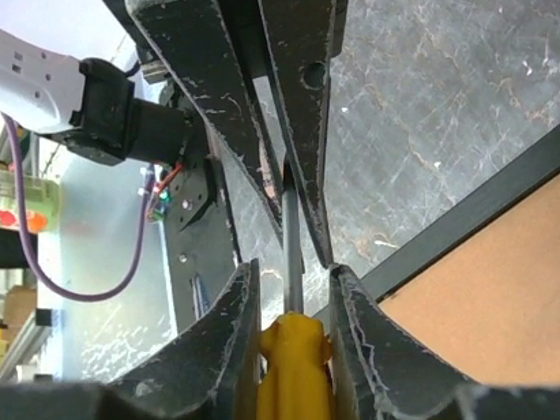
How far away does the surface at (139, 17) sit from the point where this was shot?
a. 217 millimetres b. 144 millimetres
b

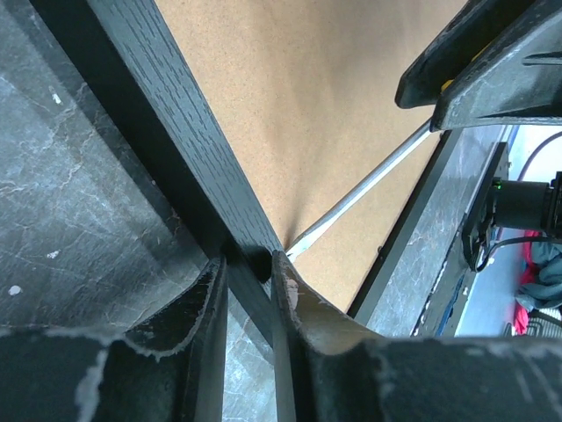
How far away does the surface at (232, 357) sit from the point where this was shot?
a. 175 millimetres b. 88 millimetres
a

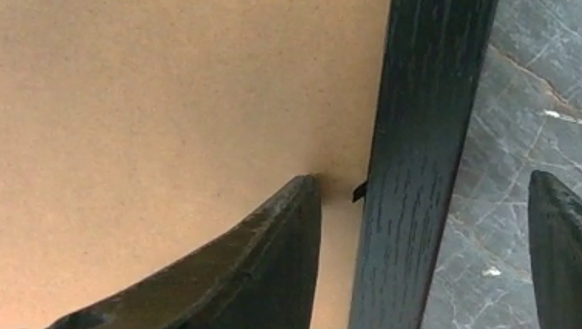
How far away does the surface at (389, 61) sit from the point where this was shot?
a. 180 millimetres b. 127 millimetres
b

